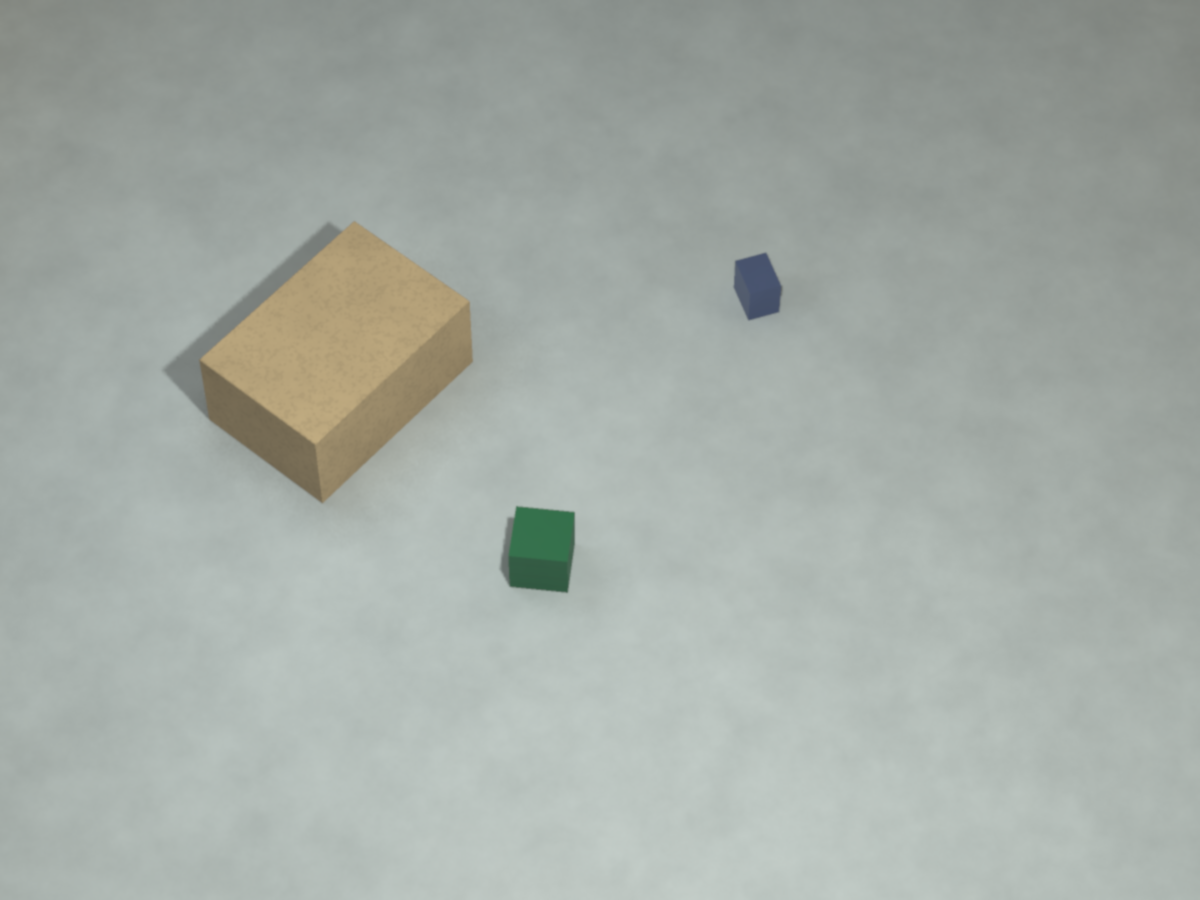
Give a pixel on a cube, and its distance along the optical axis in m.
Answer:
(541, 549), 2.888 m

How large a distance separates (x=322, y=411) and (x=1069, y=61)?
84.4 centimetres

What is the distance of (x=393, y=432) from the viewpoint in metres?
3.01

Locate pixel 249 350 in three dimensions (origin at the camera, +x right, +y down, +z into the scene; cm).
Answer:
(-30.6, -8.7, 295.0)

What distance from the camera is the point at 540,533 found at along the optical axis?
2897mm

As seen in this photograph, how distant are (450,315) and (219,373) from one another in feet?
0.69

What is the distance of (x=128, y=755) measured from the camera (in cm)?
283.4

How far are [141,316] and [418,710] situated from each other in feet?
1.61

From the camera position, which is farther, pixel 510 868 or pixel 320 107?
pixel 320 107

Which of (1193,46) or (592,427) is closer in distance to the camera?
(592,427)

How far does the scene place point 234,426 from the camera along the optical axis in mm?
2993

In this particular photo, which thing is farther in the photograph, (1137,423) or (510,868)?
(1137,423)

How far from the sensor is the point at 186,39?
327.1 cm

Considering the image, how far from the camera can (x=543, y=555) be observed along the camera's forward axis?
2884 millimetres

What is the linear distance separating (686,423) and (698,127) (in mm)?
341

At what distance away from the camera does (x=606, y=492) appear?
9.779 feet

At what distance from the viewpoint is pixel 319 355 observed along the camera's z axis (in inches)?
116.03

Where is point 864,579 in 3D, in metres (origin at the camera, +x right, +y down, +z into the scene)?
(0.230, 0.112, 2.931)
